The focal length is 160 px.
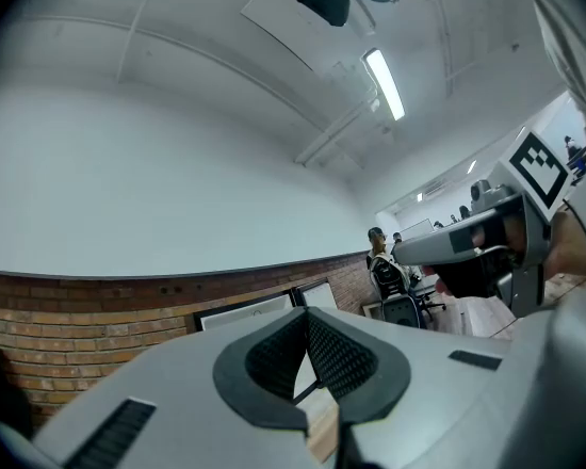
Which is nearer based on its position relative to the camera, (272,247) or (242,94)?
(272,247)

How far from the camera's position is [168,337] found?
0.595m

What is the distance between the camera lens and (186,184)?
86.6 centimetres

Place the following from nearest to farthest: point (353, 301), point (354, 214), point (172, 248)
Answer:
point (172, 248) < point (353, 301) < point (354, 214)

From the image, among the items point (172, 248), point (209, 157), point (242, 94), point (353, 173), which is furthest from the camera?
point (353, 173)

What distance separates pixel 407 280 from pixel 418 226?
10.994 ft

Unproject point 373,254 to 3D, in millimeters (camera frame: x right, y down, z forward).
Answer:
(882, 221, 1636)

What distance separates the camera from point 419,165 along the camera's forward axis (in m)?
2.393

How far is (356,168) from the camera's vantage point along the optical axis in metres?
3.020

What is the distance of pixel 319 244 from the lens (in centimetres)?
157.4

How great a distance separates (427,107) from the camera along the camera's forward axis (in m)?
1.899

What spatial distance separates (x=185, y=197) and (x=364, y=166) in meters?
3.300

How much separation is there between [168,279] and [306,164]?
6.627ft

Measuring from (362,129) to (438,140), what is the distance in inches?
65.00

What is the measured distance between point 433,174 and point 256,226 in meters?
3.247

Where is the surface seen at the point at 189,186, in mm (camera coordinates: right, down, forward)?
(-635, -292, 875)

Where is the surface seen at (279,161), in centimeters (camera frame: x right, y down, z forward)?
(-15.7, -82.1, 171.5)

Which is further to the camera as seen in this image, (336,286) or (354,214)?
(354,214)

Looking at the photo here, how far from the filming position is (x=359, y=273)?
2201 millimetres

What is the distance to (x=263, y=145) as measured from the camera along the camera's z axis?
64.23 inches

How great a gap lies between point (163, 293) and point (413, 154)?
12.831ft

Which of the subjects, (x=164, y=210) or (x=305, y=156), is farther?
(x=305, y=156)

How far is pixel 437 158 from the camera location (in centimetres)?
216.0
